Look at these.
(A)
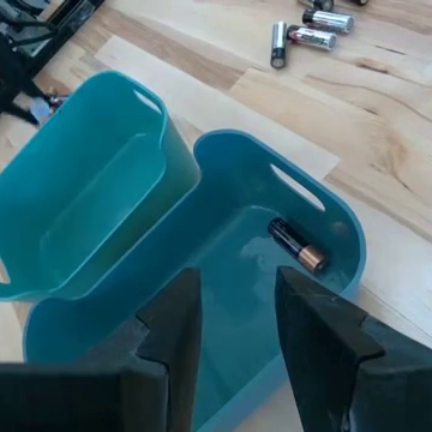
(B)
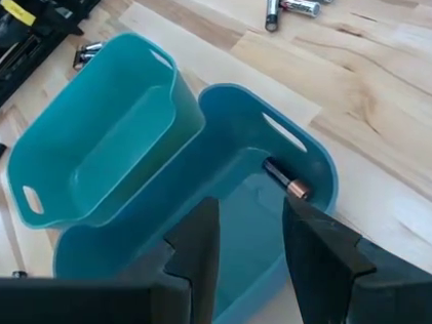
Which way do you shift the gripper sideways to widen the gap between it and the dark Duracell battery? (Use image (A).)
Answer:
Left.
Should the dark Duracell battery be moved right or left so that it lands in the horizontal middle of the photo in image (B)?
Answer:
Left.
